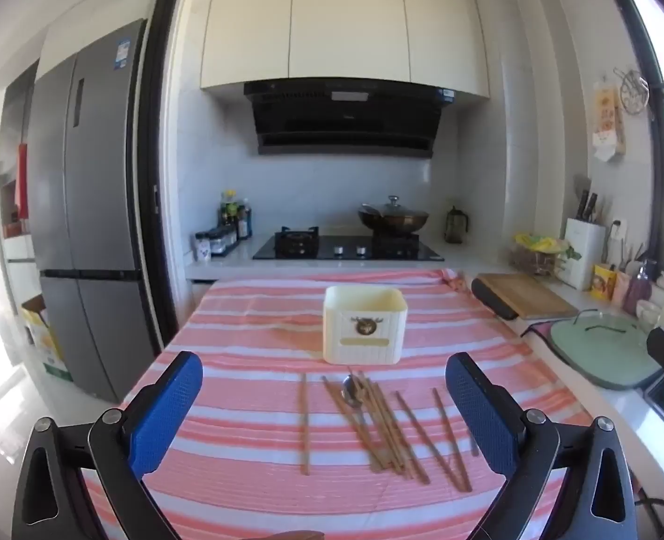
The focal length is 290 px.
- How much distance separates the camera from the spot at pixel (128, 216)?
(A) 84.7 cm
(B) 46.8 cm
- (A)
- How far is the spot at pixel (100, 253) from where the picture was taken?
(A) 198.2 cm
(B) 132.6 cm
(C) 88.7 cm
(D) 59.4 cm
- (C)
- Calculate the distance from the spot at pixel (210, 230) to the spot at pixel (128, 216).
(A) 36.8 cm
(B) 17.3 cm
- (A)
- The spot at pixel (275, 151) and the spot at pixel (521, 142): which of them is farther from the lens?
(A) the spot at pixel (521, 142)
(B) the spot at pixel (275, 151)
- (B)
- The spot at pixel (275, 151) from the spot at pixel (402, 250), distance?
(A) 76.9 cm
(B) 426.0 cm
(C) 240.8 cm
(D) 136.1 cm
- (A)
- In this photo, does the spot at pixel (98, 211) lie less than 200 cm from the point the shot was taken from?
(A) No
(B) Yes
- (B)
